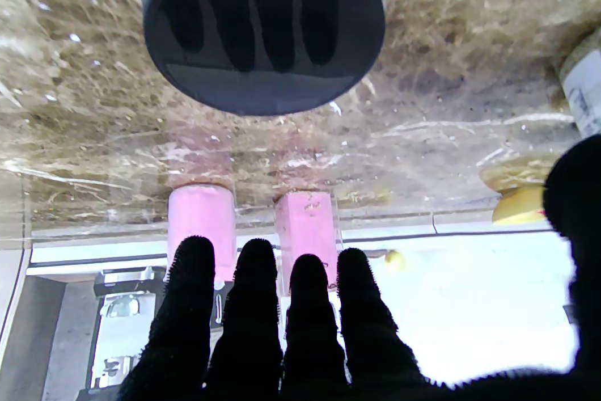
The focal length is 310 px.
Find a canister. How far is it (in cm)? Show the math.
Pixel: (305, 223)
Endpoints: (279, 244), (336, 239)
Size in the image = sqrt((336 - 279)**2 + (244 - 239)**2) = 57 px
Actual size ~ 6.0 cm
Distance = focal length * actual size / size in the image = 310 * 6.0 / 57 = 32.6 cm
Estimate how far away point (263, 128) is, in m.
0.19
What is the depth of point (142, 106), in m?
0.16
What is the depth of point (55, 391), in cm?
43.1
